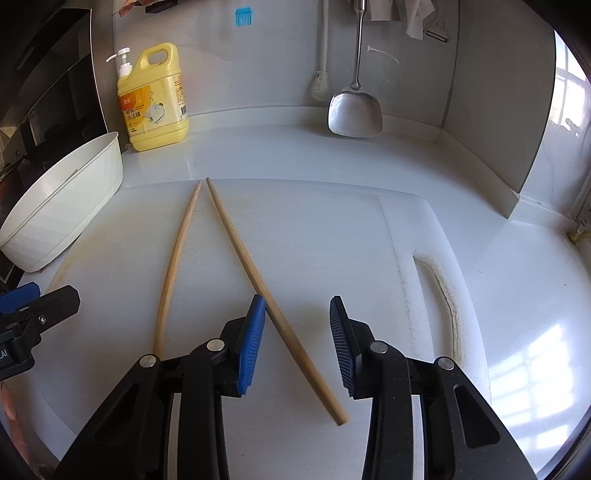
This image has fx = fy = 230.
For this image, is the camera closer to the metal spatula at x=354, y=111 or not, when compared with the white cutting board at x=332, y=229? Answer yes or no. no
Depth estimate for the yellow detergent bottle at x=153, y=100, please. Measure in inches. 11.3 inches
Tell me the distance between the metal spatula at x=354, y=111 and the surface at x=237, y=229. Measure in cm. 29.3 centimeters
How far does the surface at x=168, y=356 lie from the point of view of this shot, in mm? 106 millimeters
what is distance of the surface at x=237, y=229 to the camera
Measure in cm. 17.6 centimeters
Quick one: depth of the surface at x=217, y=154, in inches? 12.0 inches
